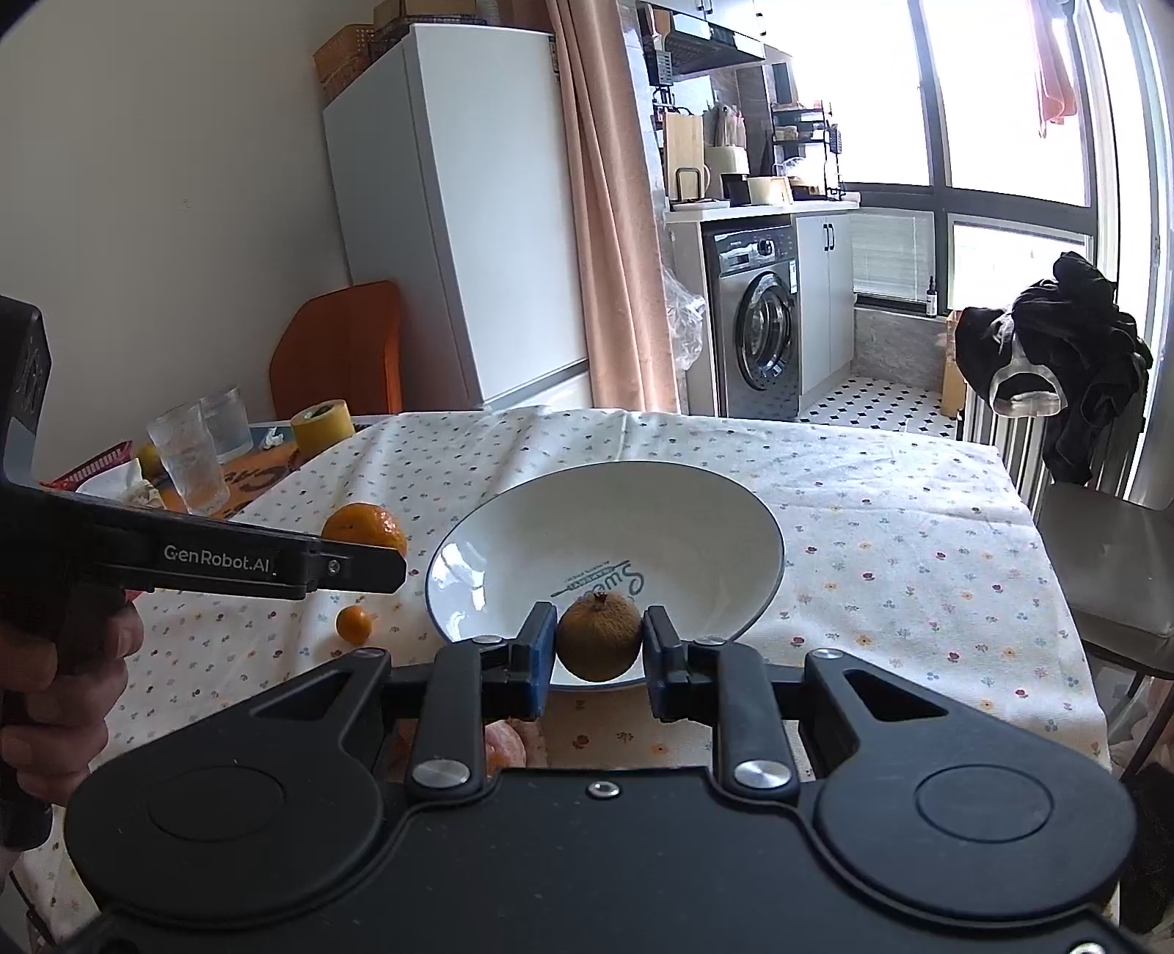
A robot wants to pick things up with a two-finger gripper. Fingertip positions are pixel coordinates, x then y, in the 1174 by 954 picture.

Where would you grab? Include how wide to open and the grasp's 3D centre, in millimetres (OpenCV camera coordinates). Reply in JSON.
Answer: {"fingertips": [[357, 663], [361, 602]], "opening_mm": 61, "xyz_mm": [-156, 94, 319]}

